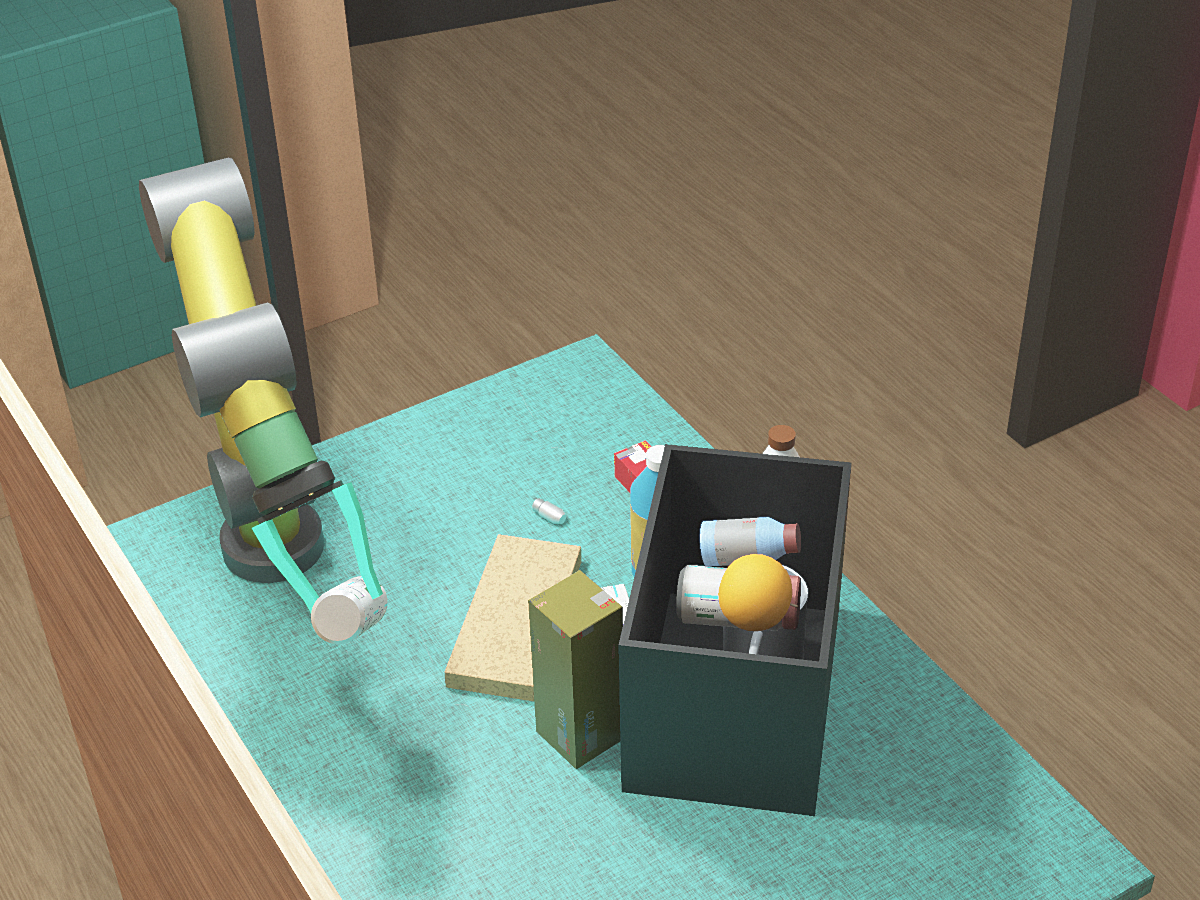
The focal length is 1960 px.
**From this vantage point, how far off is the can at (347,611)?**
6.2ft

**Checking: how far is the box at (576,667) from my camera right now?**
6.4ft

**Please tell me the depth of the spot at (851,516) as seen from the camera.**
11.8ft

**what is distance of the spot at (698,504) to the camera**
7.0ft

**Need depth of the spot at (233,476) from the camera.**
7.2ft

